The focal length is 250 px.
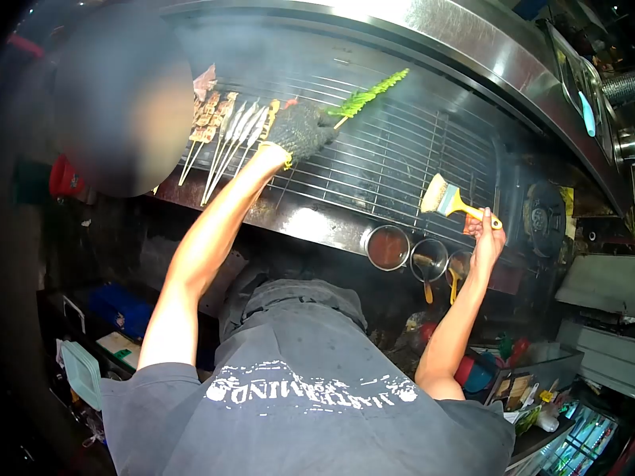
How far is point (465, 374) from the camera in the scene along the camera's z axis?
1318mm

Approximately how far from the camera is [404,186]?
0.664 m

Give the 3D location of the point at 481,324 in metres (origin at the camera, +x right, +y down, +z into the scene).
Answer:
(1.250, 0.668, 1.485)

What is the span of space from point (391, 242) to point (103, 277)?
1.913 metres

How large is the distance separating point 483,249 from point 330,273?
1.174 metres

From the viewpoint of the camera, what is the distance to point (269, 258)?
148.8 centimetres

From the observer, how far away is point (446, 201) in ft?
1.604

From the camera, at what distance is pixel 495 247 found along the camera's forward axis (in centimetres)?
39.0

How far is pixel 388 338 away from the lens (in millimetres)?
1570

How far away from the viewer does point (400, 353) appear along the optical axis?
152.3 cm

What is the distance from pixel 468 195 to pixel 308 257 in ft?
3.499

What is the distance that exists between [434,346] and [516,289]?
0.744m

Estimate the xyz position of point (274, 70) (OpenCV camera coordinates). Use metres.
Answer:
(-0.114, -0.429, 0.514)

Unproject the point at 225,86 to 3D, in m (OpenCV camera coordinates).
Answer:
(-0.290, -0.473, 0.620)

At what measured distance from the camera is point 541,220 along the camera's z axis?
52.2 cm

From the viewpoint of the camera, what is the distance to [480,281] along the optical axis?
403 millimetres

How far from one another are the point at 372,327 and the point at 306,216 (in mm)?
1151

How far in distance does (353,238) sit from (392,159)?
0.283 metres
